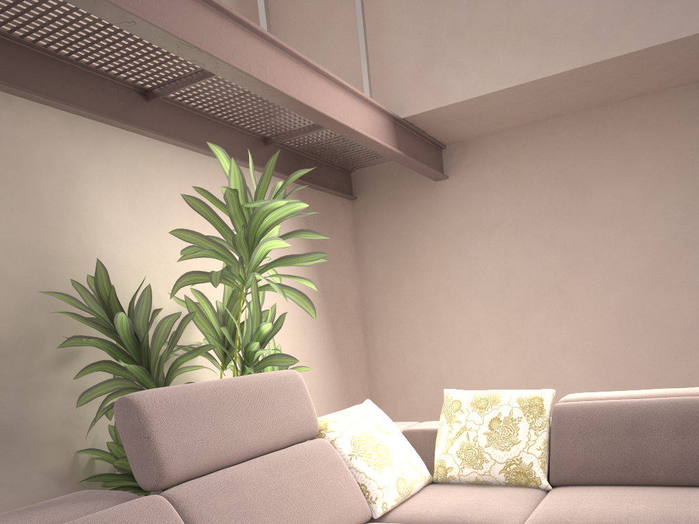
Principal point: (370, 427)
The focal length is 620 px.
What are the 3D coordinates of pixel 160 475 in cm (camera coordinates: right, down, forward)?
(-54, 12, 159)

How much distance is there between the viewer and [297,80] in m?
2.61

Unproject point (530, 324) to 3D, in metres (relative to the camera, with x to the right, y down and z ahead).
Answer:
(1.04, -0.66, 4.00)

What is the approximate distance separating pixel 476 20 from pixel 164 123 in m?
1.69

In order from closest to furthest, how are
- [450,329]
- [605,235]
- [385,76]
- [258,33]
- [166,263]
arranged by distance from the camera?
[258,33] < [166,263] < [385,76] < [605,235] < [450,329]

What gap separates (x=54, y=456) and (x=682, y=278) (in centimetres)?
337

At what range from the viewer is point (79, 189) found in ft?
8.12

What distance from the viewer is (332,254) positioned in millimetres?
4181

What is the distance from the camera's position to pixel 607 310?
3775 mm

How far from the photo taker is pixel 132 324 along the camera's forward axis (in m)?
2.24

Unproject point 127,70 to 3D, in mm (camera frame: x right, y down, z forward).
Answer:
(-1003, -1471, 2551)

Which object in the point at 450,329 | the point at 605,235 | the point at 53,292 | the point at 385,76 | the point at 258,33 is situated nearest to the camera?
the point at 53,292

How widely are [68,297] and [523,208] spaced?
2.81 metres

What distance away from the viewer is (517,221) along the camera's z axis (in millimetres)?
3931

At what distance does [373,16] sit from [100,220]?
6.68 ft

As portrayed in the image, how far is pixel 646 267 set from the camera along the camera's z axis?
364 centimetres

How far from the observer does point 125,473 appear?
2.45 m

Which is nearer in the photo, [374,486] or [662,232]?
[374,486]

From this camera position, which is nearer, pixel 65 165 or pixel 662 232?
pixel 65 165

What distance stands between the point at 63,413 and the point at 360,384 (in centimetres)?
238

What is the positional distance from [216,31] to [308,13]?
1.80 m

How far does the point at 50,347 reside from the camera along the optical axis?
2.35 m

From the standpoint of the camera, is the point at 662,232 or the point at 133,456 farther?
the point at 662,232
